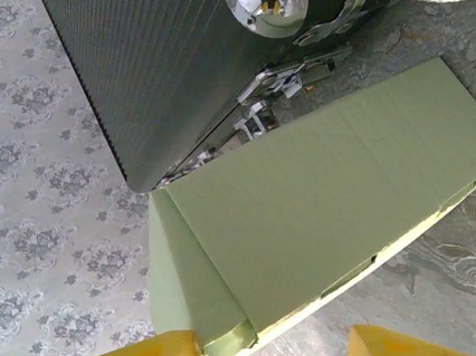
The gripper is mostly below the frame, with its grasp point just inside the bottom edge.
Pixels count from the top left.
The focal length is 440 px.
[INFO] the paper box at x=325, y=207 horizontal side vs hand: right
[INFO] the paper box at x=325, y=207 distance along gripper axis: 2.7 cm
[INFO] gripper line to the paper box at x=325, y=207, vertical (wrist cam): 2.0 cm up
